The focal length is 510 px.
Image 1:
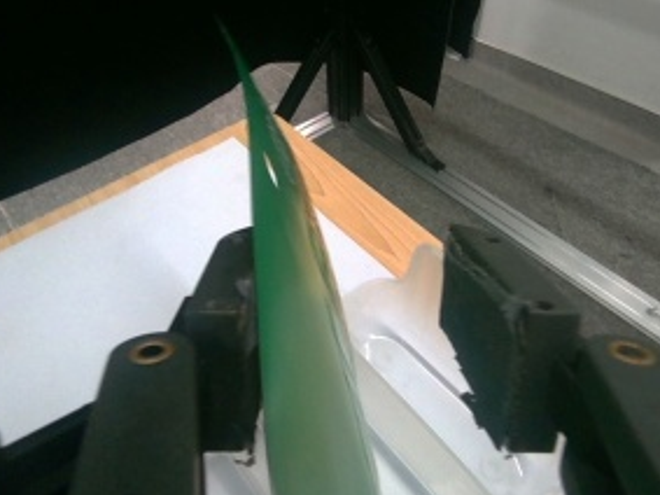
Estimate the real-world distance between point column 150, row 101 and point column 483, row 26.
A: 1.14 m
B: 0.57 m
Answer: A
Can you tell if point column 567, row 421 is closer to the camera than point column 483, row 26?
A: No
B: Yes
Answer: B
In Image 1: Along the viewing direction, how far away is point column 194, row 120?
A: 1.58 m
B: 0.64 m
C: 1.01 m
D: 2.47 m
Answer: A
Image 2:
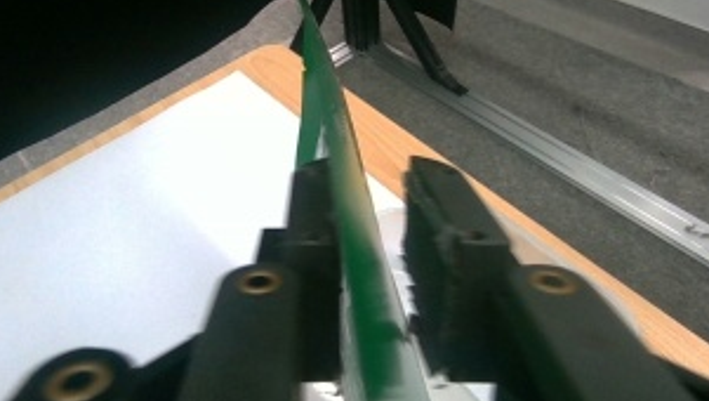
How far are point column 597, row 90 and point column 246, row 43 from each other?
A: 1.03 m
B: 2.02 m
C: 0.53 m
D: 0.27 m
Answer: A
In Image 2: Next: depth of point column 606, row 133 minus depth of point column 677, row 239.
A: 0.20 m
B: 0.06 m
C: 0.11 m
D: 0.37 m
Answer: A
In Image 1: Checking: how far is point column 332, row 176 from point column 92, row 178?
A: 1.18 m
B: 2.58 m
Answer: A
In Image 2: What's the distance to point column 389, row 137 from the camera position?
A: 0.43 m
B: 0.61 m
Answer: A
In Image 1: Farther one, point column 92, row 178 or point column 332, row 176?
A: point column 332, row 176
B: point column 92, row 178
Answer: B
